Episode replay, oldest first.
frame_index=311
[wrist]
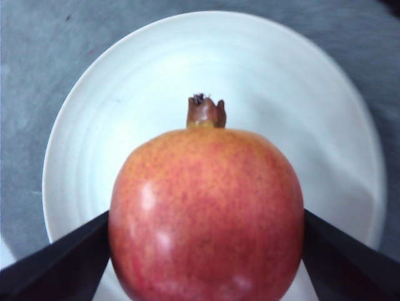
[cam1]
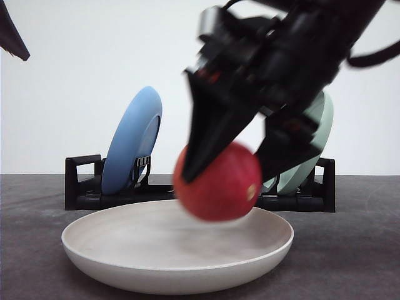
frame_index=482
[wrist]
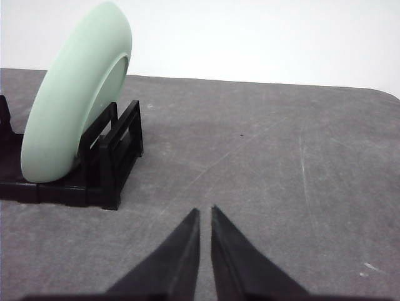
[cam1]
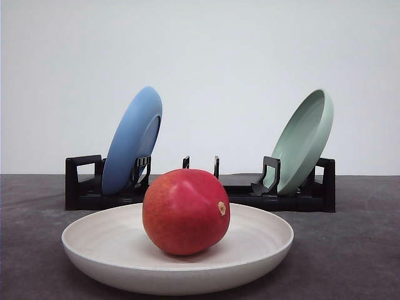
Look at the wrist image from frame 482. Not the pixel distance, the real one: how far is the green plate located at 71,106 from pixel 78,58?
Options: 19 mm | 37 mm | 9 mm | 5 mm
37 mm
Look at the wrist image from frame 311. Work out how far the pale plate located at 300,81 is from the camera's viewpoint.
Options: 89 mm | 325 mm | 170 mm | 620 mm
170 mm
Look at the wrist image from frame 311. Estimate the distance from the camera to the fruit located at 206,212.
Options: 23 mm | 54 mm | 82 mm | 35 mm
82 mm
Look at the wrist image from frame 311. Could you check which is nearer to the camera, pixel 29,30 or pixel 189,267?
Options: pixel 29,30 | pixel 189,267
pixel 189,267
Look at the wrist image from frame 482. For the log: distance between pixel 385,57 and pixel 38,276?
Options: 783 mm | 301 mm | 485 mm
783 mm
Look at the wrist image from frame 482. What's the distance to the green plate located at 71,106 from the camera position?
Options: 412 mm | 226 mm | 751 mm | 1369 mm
226 mm
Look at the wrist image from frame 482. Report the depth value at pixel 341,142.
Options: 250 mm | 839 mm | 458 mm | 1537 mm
458 mm
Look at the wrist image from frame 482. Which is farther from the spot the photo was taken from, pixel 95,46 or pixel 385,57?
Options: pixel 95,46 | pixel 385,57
pixel 385,57
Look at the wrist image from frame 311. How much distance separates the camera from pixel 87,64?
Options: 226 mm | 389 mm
226 mm
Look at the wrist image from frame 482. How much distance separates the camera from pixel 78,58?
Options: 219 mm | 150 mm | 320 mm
219 mm
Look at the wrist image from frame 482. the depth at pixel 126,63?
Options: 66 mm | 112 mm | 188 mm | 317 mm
317 mm
